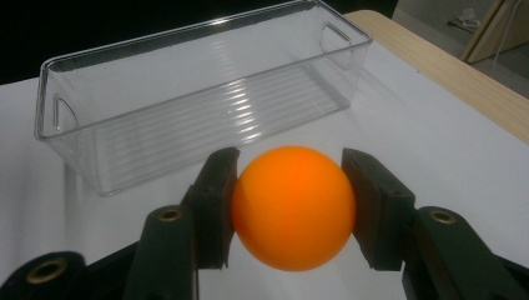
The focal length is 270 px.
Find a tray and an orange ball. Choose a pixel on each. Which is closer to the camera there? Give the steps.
Tray: at (159, 74), depth: about 26.6 cm
Orange ball: at (292, 199), depth: about 7.0 cm
Compare the depths: 7.0 < 26.6
Closer: orange ball
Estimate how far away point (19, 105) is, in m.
0.292
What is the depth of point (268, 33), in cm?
28.6
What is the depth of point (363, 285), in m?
0.178
